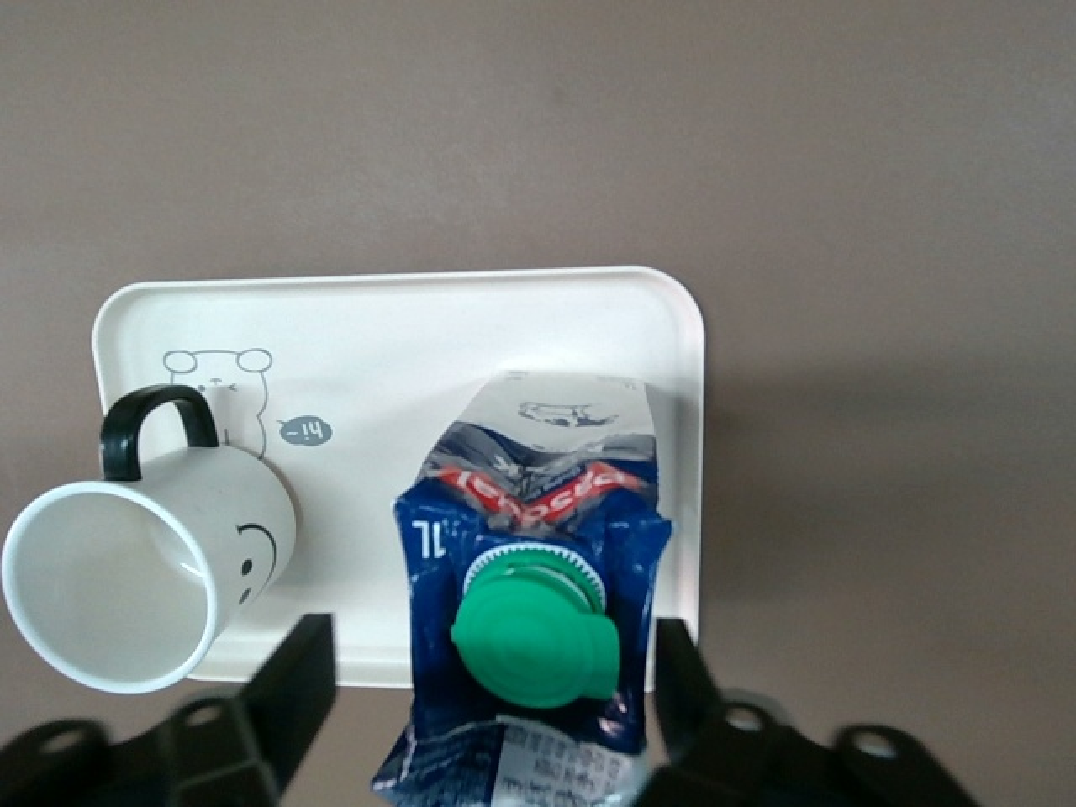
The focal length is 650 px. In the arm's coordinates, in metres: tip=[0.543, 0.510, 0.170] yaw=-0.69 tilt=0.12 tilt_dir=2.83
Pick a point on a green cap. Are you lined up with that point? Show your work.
Green cap: pixel (535, 639)
Where the gripper would land: (499, 642)
Offset right in the picture ~ 0.012 m
Offset up in the picture ~ 0.012 m
Picture right, in the arm's axes = (cos(yaw), sin(yaw)) = (cos(-0.69), sin(-0.69)) = (0.771, -0.637)
Picture up, in the arm's axes = (-sin(yaw), cos(yaw)) = (0.637, 0.771)
Move = offset right * picture right + offset up * picture up = 0.012 * (0.771, -0.637) + 0.012 * (0.637, 0.771) = (0.017, 0.002) m
Target = tip + move = (0.543, 0.510) + (0.017, 0.002) = (0.560, 0.512) m
Distance to move = sqrt(0.017**2 + 0.002**2) = 0.017 m
Lined up (within 0.02 m)? 0.017 < 0.02, so yes
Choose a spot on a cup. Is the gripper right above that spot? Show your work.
Cup: pixel (128, 567)
Where the gripper would land: (499, 642)
Offset right in the picture ~ -0.209 m
Offset up in the picture ~ -0.042 m, after correcting for the viewing angle (in raw pixels, the point is above the landing spot)
Picture right, in the arm's axes = (cos(yaw), sin(yaw)) = (cos(-0.69), sin(-0.69)) = (0.771, -0.637)
Picture up, in the arm's axes = (-sin(yaw), cos(yaw)) = (0.637, 0.771)
Move = offset right * picture right + offset up * picture up = -0.209 * (0.771, -0.637) + (-0.042) * (0.637, 0.771) = (-0.188, 0.101) m
Target = tip + move = (0.543, 0.510) + (-0.188, 0.101) = (0.355, 0.611) m
Distance to move = sqrt((-0.188)**2 + 0.101**2) = 0.213 m
Lined up (within 0.02 m)? 0.213 >= 0.02, so no
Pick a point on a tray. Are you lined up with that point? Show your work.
Tray: pixel (333, 377)
Where the gripper would land: (499, 642)
Offset right in the picture ~ -0.112 m
Offset up in the picture ~ 0.048 m
Picture right, in the arm's axes = (cos(yaw), sin(yaw)) = (cos(-0.69), sin(-0.69)) = (0.771, -0.637)
Picture up, in the arm's axes = (-sin(yaw), cos(yaw)) = (0.637, 0.771)
Move = offset right * picture right + offset up * picture up = -0.112 * (0.771, -0.637) + 0.048 * (0.637, 0.771) = (-0.056, 0.108) m
Target = tip + move = (0.543, 0.510) + (-0.056, 0.108) = (0.487, 0.618) m
Distance to move = sqrt((-0.056)**2 + 0.108**2) = 0.122 m
Lined up (within 0.02 m)? 0.122 >= 0.02, so no
